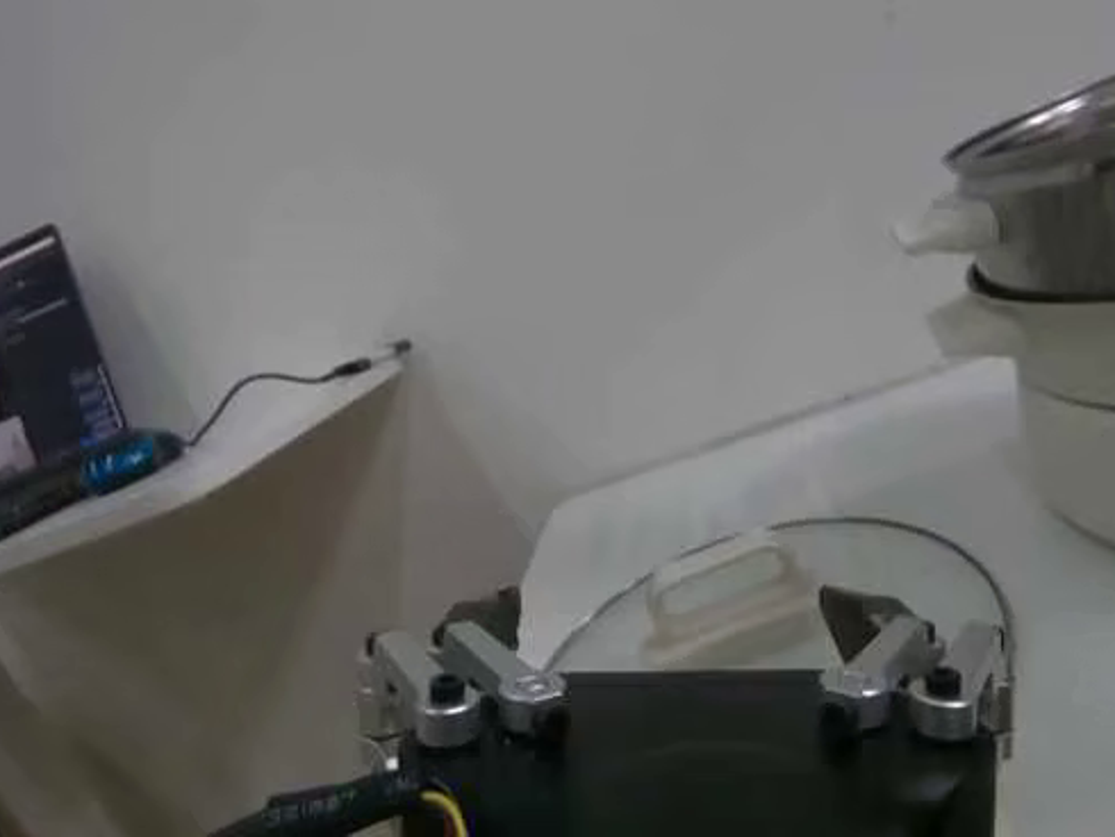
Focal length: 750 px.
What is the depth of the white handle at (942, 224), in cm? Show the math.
True size ≈ 5.2 cm
Edges: (895, 226), (997, 222)
Size in pixels = √((997 − 895)² + (226 − 222)²) = 102 px
Distance from the camera = focal length × true size / size in pixels = 750 × 5.2 / 102 = 38.2 cm
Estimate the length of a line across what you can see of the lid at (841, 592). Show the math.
True size ≈ 25.3 cm
Edges: (614, 596), (992, 591)
Size in pixels = √((992 − 614)² + (596 − 591)²) = 378 px
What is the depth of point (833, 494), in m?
0.583
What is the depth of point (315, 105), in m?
0.713
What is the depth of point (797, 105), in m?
0.673
